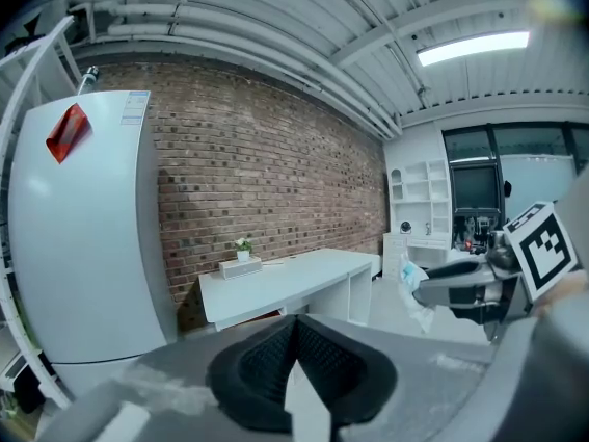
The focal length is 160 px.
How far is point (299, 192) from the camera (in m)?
1.41
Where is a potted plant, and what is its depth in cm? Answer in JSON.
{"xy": [242, 247], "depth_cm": 93.7}
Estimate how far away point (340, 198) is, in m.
1.77
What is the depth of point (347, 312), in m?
1.00
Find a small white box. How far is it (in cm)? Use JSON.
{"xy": [233, 268], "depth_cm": 85.6}
